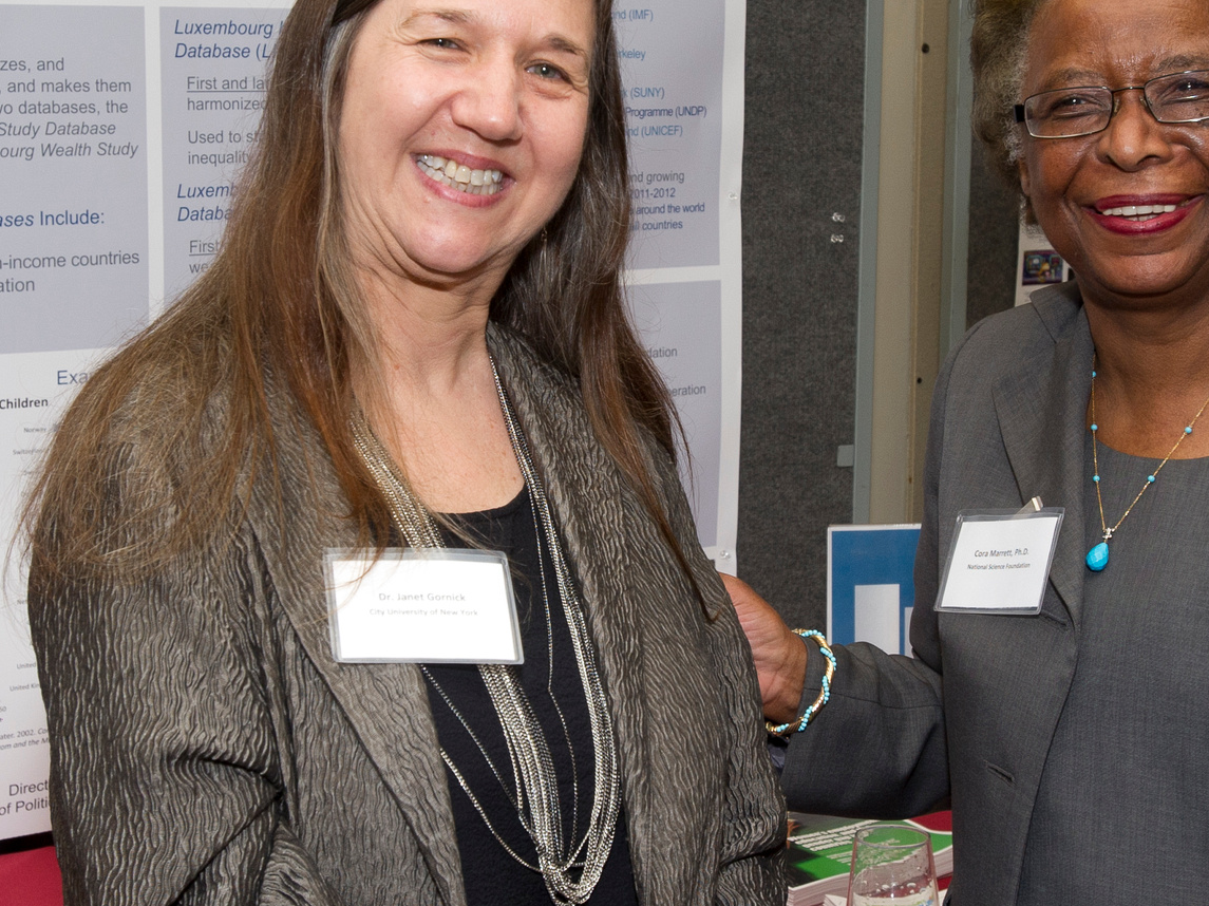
Operator: What's the distance to the long silver chain necklace @ (516, 713) from the camera position? A rough figure will do.
Robot: 121 cm
Operator: From the camera, how far is the turquoise pendant necklace @ (1173, 449)? A rough figure will do.
Robot: 138 cm
Operator: Which has more distance from the camera: point (1124, 542) or point (118, 532)?
Robot: Point (1124, 542)
Operator: what is distance of point (1020, 787) to the camera
A rough figure will do.
Robot: 135 cm
Operator: Quick one: depth of point (1119, 661)? A rough figure will do.
Robot: 133 cm
Operator: Estimate the distance that separates the turquoise pendant necklace @ (1173, 449) and the long silver chain necklace @ (516, 713). A rough figure will do.
Robot: 45 cm
